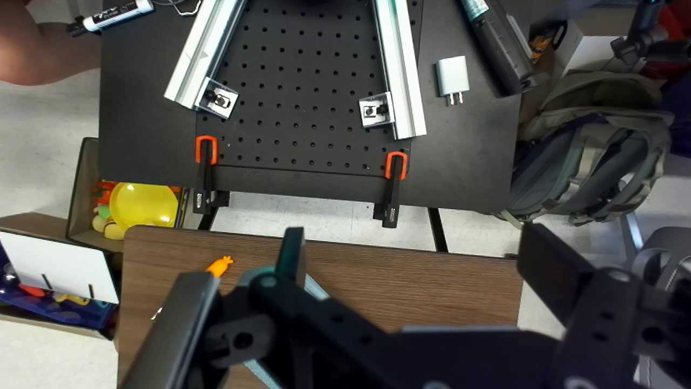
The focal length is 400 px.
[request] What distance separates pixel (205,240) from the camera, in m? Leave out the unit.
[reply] 0.614
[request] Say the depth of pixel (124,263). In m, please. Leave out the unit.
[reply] 0.614
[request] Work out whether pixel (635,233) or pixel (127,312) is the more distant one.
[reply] pixel (635,233)
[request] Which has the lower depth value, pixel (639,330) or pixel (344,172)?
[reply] pixel (639,330)
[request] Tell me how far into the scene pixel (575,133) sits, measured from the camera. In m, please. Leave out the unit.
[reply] 0.967
